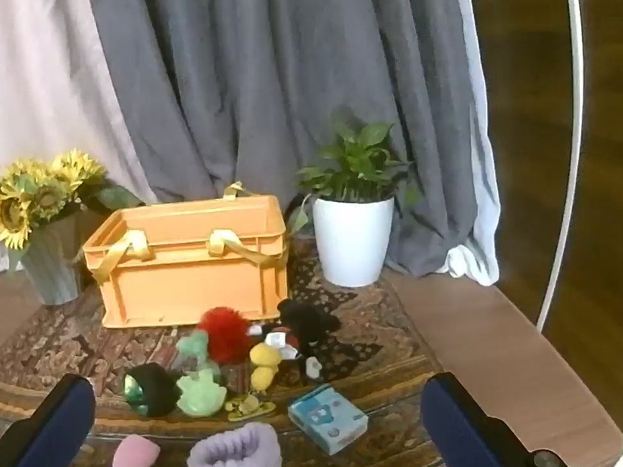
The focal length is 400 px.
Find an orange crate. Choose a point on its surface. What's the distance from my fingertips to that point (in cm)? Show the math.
Where the fingertips would meet: pixel (261, 368), depth ≈ 12.9 cm
Orange crate: pixel (191, 262), depth ≈ 55.0 cm
Forward = object depth − fingertip depth = 55.0 − 12.9 = 42.1 cm
Right of the fingertips ≈ -9.4 cm
Down from the fingertips ≈ -3.2 cm
Distance = √(forward² + right² + down²) = √(42.1² + (-9.4)² + (-3.2)²) = 43.3 cm
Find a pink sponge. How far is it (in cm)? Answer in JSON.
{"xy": [134, 456], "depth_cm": 34.6}
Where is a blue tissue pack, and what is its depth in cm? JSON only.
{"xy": [329, 419], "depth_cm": 37.6}
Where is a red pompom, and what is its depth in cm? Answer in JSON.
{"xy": [224, 334], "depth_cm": 47.9}
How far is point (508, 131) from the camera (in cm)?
53.5
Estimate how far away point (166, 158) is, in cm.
75.2
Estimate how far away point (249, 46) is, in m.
0.611
